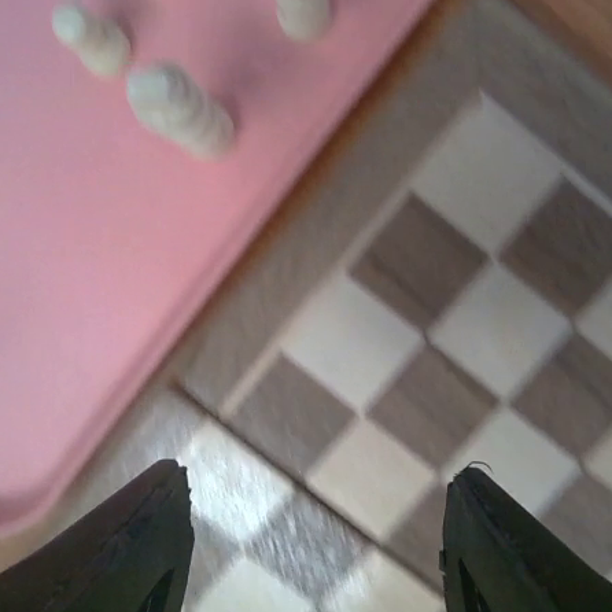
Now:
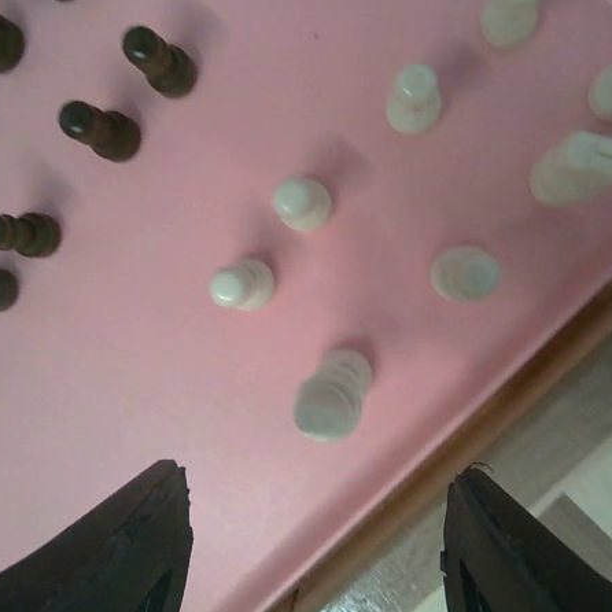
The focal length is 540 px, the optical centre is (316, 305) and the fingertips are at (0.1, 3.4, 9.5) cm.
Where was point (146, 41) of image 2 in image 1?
out of view
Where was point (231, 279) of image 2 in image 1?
[70, 8]
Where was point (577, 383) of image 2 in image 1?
[411, 79]
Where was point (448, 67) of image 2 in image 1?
out of view
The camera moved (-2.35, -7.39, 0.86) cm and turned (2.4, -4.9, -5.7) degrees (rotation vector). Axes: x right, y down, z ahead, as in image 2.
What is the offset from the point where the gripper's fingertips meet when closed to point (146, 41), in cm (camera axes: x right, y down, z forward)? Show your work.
In image 1: out of view, so can't triangulate
Depth ≈ 14.7 cm
Right of the camera = (x - centre x) · depth / focal length = (146 - 316) · 14.7 / 540 = -4.6 cm
Down from the camera = (y - centre y) · depth / focal length = (41 - 305) · 14.7 / 540 = -7.2 cm
From the fingertips = (right, down, depth) - fingertips = (-4.6, -7.2, 14.7) - (0.1, 3.4, 9.5) = (-4.7, -10.6, 5.2) cm
If I closed now, would that point be between the fingertips? no
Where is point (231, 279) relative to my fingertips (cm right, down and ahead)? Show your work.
In image 1: (70, 8)
Lens distortion: small
Without the rotation = (70, 8) rotated by (-2.4, 4.9, 5.7) degrees = (156, 26)
Disparity in y = 26 - 279 = -253 px
Pixels from centre = 26 - 305 = -279 px
Depth = (focal length · move down - pixels from centre · move ahead) / disparity = (540 · (-7.39) - (-279) · 0.86) / (-253) = (-3990.6 - (-239.94)) / (-253) = -3750.66 / (-253) = 14.8 cm
Right of the camera = (x - centre x) · depth / focal length = (231 - 316) · 14.8 / 540 = -2.3 cm
Down from the camera = (y - centre y) · depth / focal length = (279 - 305) · 14.8 / 540 = -0.7 cm
From the fingertips = (right, down, depth) - fingertips = (-2.3, -0.7, 14.8) - (0.1, 3.4, 9.5) = (-2.4, -4.1, 5.3) cm
If I closed now, would that point be between the fingertips? no
